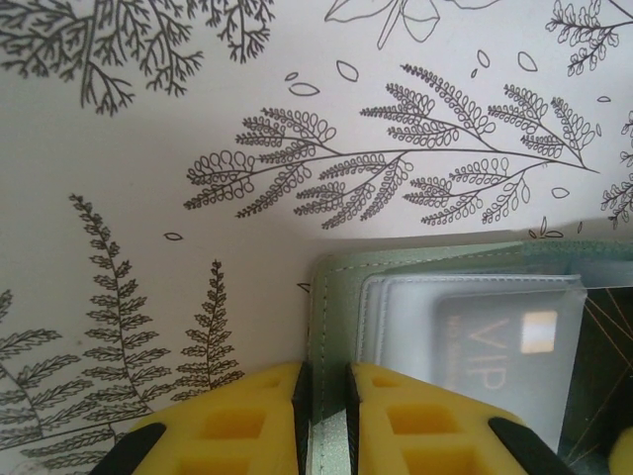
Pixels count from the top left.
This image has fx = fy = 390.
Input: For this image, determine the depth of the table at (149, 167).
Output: roughly 72 mm
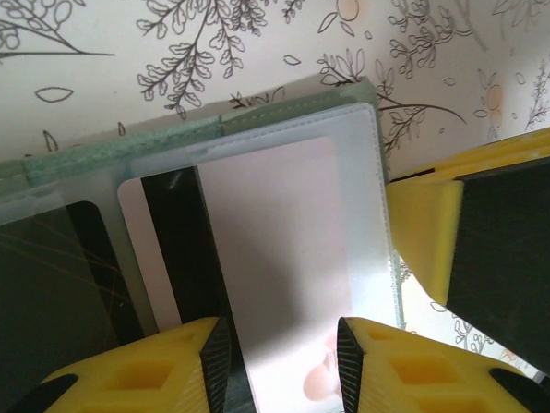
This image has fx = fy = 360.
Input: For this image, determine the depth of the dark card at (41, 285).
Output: roughly 70 mm
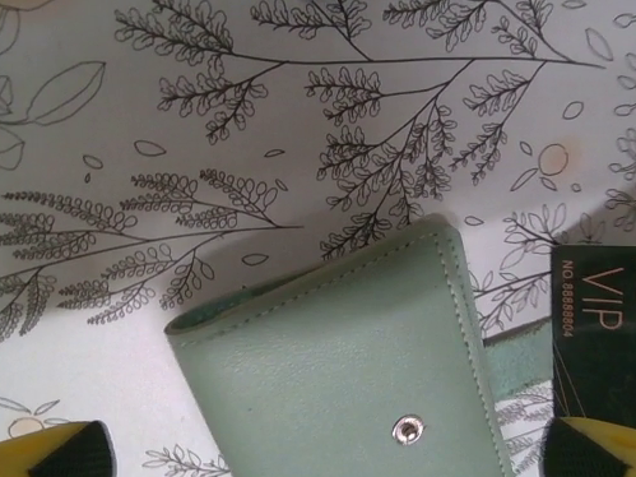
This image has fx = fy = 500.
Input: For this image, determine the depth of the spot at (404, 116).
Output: roughly 127 mm
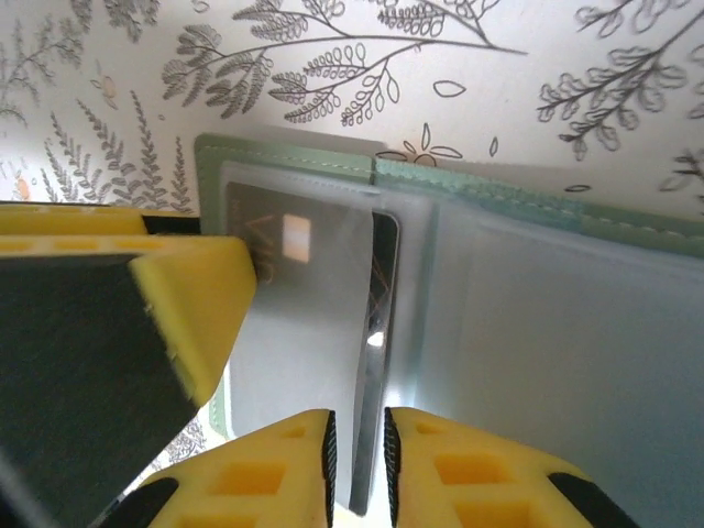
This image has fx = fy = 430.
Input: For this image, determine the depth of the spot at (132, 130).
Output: roughly 154 mm
